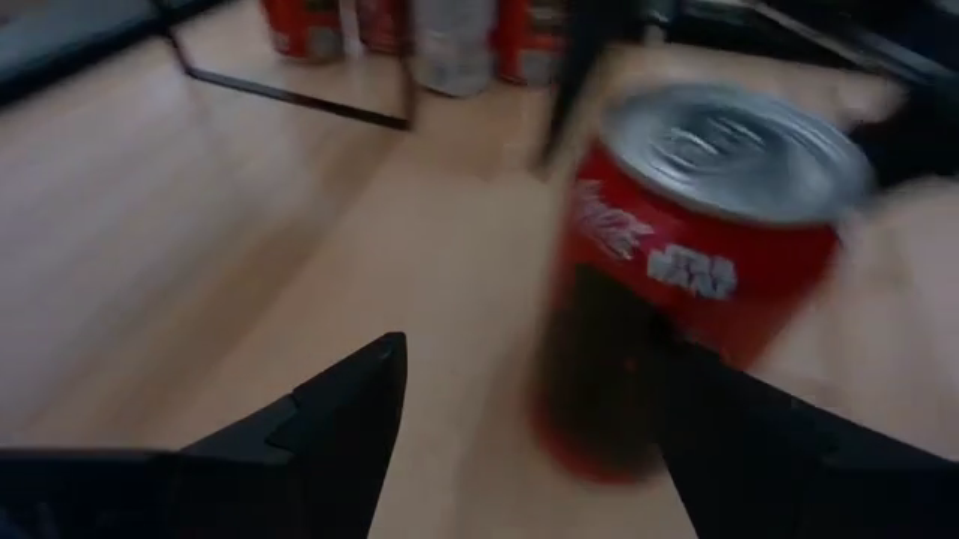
[request] In the wrist view, how should the gripper be shifted to sit in line with the red can seen at (528, 38), in millimetres?
[reply] Right: 22 mm; up: 97 mm.
[request] What's the range from the camera to the red can seen at (528, 38), in millimetres?
[reply] 350 mm.
